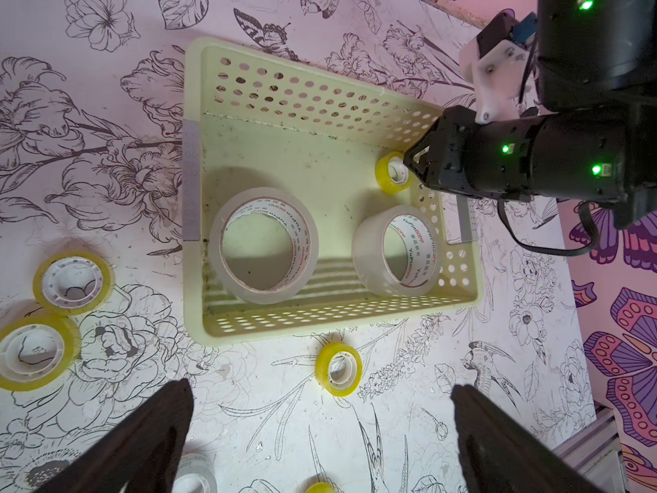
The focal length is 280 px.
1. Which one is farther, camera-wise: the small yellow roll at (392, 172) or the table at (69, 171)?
The small yellow roll
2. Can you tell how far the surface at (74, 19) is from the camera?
Around 0.235 m
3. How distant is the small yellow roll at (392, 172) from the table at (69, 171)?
Around 0.334 m
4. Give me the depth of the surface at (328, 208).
Around 0.325 m
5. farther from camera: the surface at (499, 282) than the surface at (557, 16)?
Yep
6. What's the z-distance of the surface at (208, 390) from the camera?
Around 0.249 m
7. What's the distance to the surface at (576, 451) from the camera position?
Around 0.484 m
